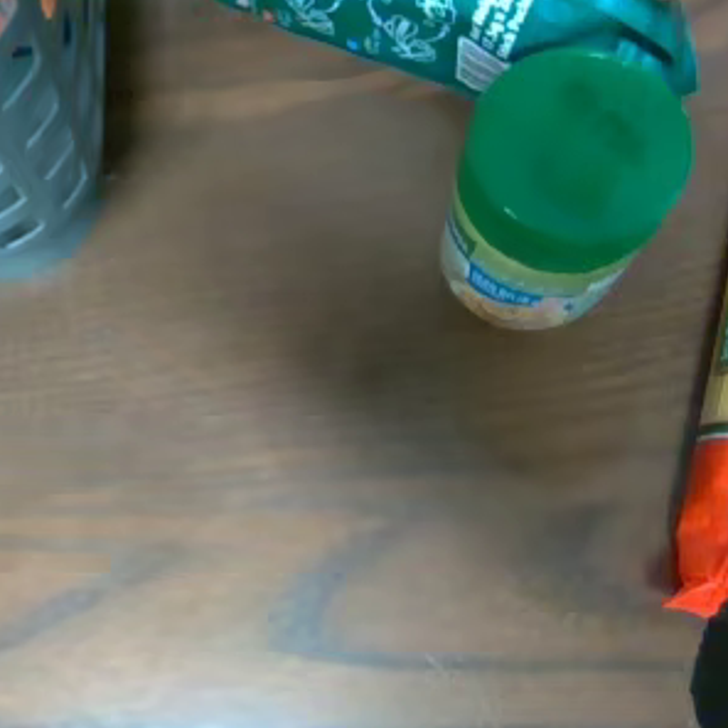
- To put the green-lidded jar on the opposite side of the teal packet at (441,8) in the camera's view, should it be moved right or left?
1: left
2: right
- 1
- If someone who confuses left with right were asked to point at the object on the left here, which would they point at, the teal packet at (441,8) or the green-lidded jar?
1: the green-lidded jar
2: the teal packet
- 1
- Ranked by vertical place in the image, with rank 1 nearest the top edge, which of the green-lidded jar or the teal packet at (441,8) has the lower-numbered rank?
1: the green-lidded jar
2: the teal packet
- 2
